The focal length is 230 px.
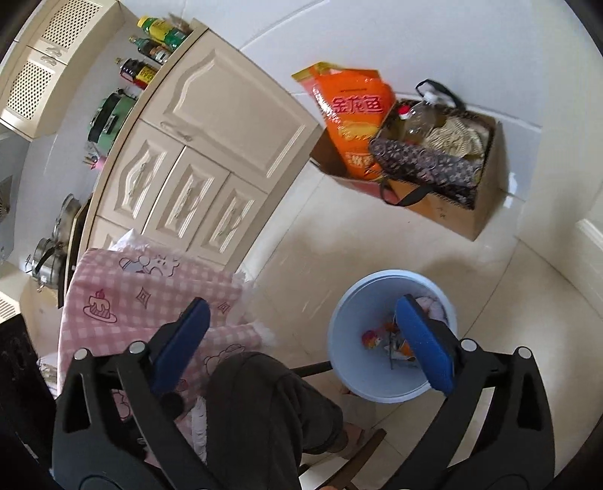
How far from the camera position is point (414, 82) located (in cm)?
39.6

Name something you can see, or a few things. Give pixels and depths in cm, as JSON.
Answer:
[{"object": "trash", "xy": [371, 339], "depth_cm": 51.7}, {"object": "bin", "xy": [347, 332], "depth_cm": 45.7}]

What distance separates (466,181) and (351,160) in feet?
1.351

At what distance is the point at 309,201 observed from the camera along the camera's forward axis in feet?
3.313

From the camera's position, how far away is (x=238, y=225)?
3.415 feet

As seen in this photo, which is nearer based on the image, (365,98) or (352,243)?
(365,98)

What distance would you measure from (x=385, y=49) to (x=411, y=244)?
54.3cm

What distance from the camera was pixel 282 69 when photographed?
67.1 cm

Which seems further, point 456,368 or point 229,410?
point 229,410

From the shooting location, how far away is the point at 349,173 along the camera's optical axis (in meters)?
0.812

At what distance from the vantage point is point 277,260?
1.020 metres

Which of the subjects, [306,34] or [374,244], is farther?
[374,244]

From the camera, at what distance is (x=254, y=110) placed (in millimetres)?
830

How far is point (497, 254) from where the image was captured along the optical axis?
0.465m

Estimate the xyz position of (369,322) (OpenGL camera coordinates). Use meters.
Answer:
(0.160, -0.218, -0.518)

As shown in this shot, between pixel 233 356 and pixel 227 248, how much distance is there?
81.3cm

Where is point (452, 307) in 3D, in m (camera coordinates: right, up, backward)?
(0.244, -0.123, -0.311)

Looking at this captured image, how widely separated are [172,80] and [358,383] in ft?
3.383
